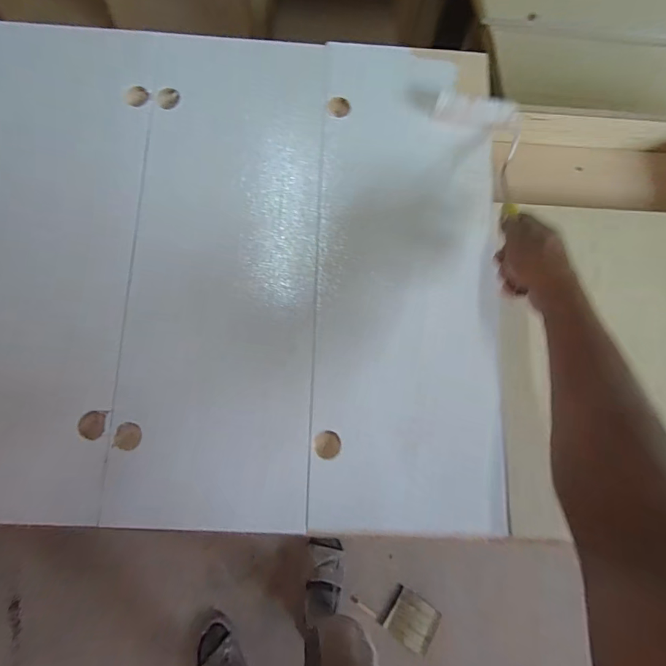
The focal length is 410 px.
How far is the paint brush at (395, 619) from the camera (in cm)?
116.3
